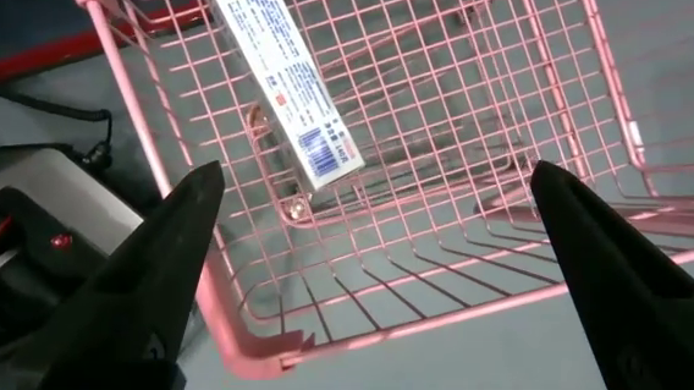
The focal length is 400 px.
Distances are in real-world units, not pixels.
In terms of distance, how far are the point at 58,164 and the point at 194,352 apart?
53.0 cm

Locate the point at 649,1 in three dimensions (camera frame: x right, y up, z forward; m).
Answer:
(0.740, 0.475, 0.994)

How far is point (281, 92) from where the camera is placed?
28.3 centimetres

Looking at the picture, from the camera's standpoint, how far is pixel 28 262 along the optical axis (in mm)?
718

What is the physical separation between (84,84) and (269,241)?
0.552 m

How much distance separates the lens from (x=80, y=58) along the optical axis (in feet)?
2.902

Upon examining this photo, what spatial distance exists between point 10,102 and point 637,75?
4.730ft

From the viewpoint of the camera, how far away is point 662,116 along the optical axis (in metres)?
1.016

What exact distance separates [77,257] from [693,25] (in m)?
1.446

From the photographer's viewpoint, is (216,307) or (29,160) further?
(29,160)

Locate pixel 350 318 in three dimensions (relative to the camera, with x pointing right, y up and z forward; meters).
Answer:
(0.001, -0.299, 0.971)

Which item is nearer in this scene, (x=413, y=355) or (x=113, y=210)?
(x=113, y=210)

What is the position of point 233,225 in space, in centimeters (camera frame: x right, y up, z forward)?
(-27.0, -7.3, 93.4)

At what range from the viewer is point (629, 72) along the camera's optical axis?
39.45 inches

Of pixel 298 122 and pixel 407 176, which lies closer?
pixel 298 122

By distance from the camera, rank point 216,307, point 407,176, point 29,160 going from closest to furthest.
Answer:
point 216,307 < point 29,160 < point 407,176

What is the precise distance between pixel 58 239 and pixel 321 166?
651 millimetres

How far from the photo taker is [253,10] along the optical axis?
0.279 m

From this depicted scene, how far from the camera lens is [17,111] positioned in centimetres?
82.3

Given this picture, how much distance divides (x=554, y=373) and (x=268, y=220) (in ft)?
2.637

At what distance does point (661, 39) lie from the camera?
3.268 ft

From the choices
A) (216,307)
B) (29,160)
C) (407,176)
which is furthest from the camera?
(407,176)

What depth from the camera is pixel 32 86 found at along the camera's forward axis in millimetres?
891
